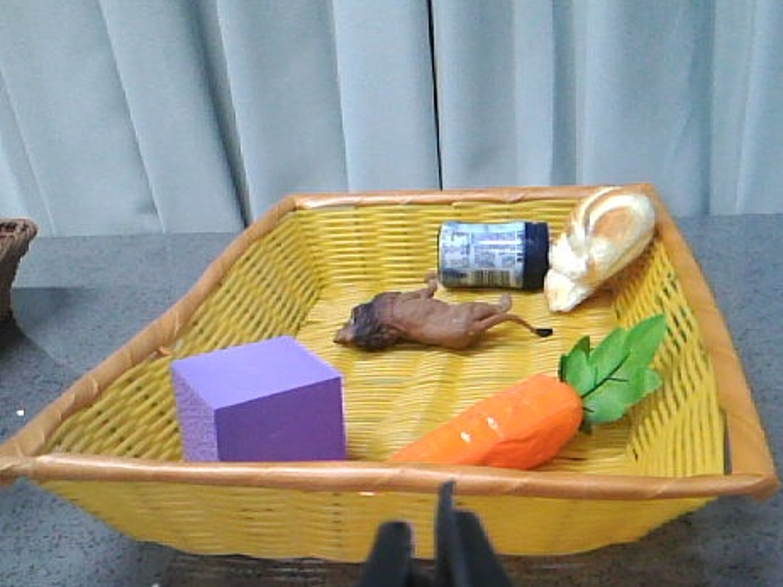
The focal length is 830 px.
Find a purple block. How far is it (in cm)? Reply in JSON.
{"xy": [263, 399], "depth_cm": 33.8}
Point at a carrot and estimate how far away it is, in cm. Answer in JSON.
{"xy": [519, 428], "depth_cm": 36.7}
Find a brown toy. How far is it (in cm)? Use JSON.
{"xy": [392, 318], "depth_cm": 53.2}
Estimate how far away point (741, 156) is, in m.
0.727
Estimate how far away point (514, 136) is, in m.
0.750
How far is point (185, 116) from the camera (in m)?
0.762
